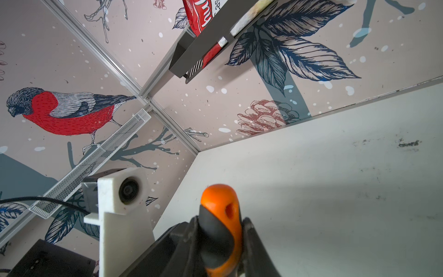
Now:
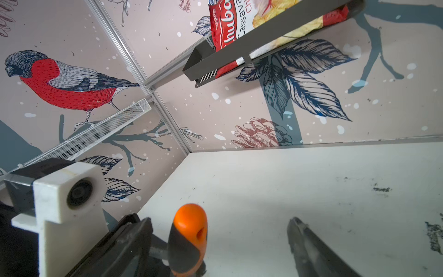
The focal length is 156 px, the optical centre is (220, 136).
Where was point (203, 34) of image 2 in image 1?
[184, 27]
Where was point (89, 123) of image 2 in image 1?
[96, 145]
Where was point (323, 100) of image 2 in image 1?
[323, 63]
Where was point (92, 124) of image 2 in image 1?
[98, 144]
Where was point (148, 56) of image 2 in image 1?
[137, 66]
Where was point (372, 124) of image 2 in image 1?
[386, 75]
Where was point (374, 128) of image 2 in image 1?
[388, 79]
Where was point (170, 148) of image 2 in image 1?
[179, 151]
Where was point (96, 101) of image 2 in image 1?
[98, 122]
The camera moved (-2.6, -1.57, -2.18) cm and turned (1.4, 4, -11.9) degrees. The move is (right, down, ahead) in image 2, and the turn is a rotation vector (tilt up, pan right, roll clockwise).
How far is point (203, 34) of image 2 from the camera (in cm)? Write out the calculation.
Match in image 1: (184, 27)
Lens distortion: small, but non-square pixels can throw off triangulation
Depth ≈ 54.2 cm
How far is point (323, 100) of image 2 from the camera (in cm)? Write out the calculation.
Match in image 1: (323, 63)
Lens distortion: small
Corrected for the turn = (323, 63) rotated by (-1.4, -4, 11.9) degrees = (319, 91)
Parallax in y = 91 - 100 = -9 px, too small to triangulate
Depth ≈ 46.6 cm
